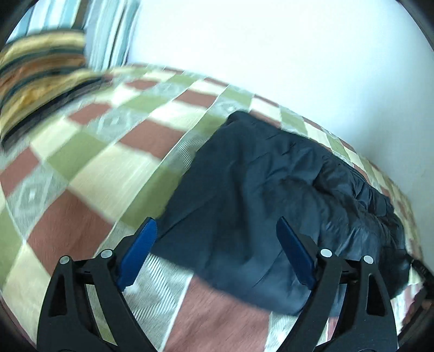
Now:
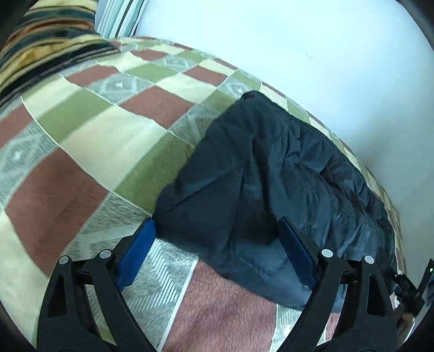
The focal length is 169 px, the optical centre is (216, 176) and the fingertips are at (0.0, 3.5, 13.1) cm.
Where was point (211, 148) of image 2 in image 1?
[194, 179]
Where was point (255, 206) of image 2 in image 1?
[230, 232]
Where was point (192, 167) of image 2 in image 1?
[177, 198]
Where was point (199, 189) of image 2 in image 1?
[182, 218]
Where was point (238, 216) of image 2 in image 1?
[216, 241]
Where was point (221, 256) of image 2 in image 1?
[206, 272]
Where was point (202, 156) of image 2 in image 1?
[187, 187]
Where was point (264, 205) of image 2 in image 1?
[240, 229]
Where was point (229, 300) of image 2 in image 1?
[222, 309]
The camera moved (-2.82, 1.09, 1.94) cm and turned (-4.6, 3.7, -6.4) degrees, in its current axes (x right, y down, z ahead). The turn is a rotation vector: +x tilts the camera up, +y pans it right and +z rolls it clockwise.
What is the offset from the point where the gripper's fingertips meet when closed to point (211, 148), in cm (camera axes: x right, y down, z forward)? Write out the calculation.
In image 1: (194, 179)
Lens distortion: small
Without the rotation = (194, 179) rotated by (4.6, -3.7, 6.4) degrees = (183, 162)
Disparity in x = 183 − 211 = -28 px
Pixels from centre = 183 − 216 = -33 px
Depth = (focal length × move right − pixels from centre × move ahead) ÷ disparity = (169 × (-2.82) − (-33) × 1.94) ÷ (-28) = (-476.58 − (-64.02)) ÷ (-28) = -412.56 ÷ (-28) = 14.7 cm
Right of the camera = (x − centre x) × depth ÷ focal length = (211 − 216) × 14.7 ÷ 169 = -0.4 cm
Down from the camera = (y − centre y) × depth ÷ focal length = (148 − 176) × 14.7 ÷ 169 = -2.4 cm
Offset = (right, down, depth) − fingertips = (-0.4, -2.4, 14.7) − (0.0, 3.5, 13.1) = (-0.4, -5.9, 1.6) cm
Would closing now pinch that exact spot? no
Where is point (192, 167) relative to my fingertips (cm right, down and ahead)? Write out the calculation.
In image 1: (177, 198)
Lens distortion: small
Without the rotation = (177, 198) rotated by (4.6, -3.7, 6.4) degrees = (164, 179)
Disparity in x = 164 − 192 = -28 px
Pixels from centre = 164 − 216 = -52 px
Depth = (focal length × move right − pixels from centre × move ahead) ÷ disparity = (169 × (-2.82) − (-52) × 1.94) ÷ (-28) = (-476.58 − (-100.88)) ÷ (-28) = -375.7 ÷ (-28) = 13.4 cm
Right of the camera = (x − centre x) × depth ÷ focal length = (192 − 216) × 13.4 ÷ 169 = -1.9 cm
Down from the camera = (y − centre y) × depth ÷ focal length = (167 − 176) × 13.4 ÷ 169 = -0.7 cm
Offset = (right, down, depth) − fingertips = (-1.9, -0.7, 13.4) − (0.0, 3.5, 13.1) = (-1.9, -4.2, 0.3) cm
Would closing now pinch that exact spot? no
